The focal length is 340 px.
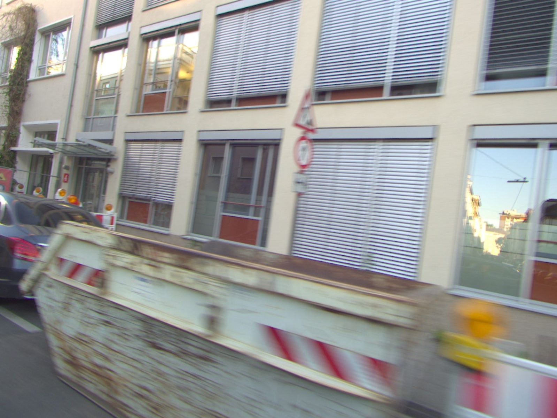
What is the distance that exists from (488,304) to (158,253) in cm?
739

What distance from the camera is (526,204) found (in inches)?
502

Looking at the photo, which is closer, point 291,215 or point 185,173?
point 291,215

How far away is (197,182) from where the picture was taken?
29.9ft

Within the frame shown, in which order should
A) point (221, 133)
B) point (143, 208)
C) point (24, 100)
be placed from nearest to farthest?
1. point (221, 133)
2. point (143, 208)
3. point (24, 100)

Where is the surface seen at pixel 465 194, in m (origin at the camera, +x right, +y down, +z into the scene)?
(3.15, -0.23, 5.78)

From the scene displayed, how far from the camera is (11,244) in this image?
405 centimetres

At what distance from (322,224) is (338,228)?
1.21 ft

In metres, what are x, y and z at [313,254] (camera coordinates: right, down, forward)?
(0.72, 0.89, 6.93)

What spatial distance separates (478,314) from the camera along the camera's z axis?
5.31m

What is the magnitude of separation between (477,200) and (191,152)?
8663 millimetres

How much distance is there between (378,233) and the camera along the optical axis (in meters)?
6.34

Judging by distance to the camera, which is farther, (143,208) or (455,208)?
(143,208)

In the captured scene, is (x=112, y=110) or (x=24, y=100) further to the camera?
(x=24, y=100)

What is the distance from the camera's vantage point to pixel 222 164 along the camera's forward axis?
10.1m

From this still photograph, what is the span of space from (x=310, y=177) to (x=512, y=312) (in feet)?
12.4

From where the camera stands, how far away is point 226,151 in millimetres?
10179

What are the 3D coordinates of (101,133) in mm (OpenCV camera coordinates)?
(-5931, -2434, 11606)

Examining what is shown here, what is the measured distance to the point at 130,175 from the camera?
34.1 feet

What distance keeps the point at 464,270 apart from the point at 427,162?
1.85 m

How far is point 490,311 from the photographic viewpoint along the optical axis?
524 cm

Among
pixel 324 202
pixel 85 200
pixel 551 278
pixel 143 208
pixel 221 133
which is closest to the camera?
pixel 551 278

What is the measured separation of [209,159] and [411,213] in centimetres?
581
